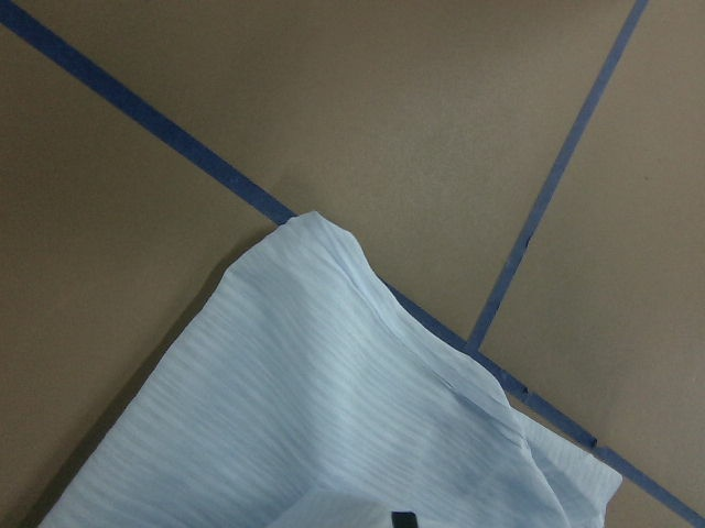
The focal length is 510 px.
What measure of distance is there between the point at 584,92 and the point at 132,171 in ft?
0.950

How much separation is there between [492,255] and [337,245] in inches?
4.41

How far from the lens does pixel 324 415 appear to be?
9.57 inches

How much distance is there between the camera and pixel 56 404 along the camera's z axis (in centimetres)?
21.2

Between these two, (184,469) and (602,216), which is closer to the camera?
(184,469)

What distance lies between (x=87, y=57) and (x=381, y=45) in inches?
5.77

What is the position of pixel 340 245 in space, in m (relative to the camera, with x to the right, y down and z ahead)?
(-0.006, -0.010, 0.245)

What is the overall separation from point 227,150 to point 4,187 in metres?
0.092

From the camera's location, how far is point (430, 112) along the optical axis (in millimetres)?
292

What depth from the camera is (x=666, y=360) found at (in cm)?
37.7

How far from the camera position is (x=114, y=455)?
0.213m

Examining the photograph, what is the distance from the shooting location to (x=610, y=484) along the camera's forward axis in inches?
13.66

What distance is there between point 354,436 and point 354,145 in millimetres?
148

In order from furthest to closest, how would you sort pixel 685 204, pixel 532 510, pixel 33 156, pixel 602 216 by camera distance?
pixel 685 204 → pixel 602 216 → pixel 532 510 → pixel 33 156

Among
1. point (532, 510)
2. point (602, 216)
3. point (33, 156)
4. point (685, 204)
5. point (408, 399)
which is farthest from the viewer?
point (685, 204)

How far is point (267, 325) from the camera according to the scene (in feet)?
0.776

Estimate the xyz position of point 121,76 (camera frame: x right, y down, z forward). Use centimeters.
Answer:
(-10.2, -8.4, 22.5)

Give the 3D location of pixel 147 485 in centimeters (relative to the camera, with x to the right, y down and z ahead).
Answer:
(-8.7, 9.2, 21.6)

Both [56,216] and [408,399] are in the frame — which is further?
[408,399]

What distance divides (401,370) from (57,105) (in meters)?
0.199

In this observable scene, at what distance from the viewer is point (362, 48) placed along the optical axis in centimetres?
27.5

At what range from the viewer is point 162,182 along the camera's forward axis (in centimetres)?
23.1

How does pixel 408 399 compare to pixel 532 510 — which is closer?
pixel 408 399
